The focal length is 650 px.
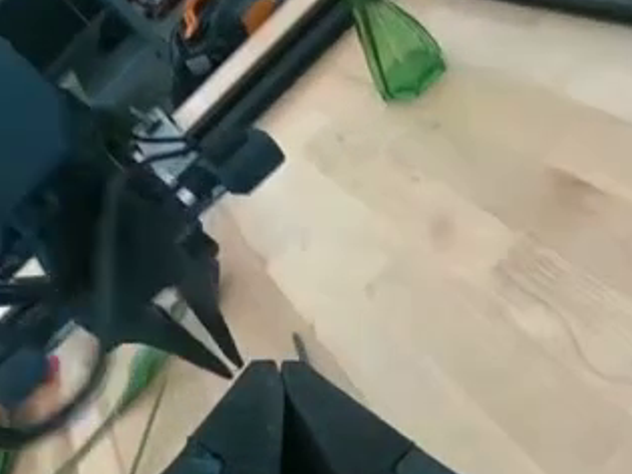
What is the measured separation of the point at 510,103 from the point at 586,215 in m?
0.131

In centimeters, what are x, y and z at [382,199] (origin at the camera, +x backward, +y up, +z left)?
(-52.0, 2.8, -4.9)

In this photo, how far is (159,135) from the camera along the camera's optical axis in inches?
29.83

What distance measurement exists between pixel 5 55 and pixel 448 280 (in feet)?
1.010

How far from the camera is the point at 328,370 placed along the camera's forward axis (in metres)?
0.442

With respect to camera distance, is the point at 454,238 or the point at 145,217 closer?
the point at 145,217

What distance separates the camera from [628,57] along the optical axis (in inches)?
18.36

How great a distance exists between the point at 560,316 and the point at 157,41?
258.9 centimetres

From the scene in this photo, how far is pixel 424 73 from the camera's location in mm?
568

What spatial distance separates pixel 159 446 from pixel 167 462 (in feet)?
0.063

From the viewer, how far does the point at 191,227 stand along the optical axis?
1.044ft

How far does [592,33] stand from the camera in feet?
1.645

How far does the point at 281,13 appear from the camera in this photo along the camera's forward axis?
838 millimetres

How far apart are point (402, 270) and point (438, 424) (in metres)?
0.121

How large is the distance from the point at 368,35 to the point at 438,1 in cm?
13.1

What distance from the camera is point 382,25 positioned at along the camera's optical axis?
0.550 meters

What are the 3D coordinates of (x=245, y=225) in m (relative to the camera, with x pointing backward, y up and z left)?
(-0.605, 0.010, 0.067)

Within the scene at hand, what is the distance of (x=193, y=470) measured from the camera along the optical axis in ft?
0.210

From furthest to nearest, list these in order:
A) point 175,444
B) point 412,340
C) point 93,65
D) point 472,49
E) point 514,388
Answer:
point 93,65, point 472,49, point 175,444, point 412,340, point 514,388

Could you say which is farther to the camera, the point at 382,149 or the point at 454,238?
the point at 382,149

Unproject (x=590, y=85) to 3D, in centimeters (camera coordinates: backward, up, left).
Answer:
(-47.1, 10.1, -18.1)

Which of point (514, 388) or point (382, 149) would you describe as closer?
point (514, 388)

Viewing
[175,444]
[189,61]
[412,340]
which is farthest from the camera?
[189,61]
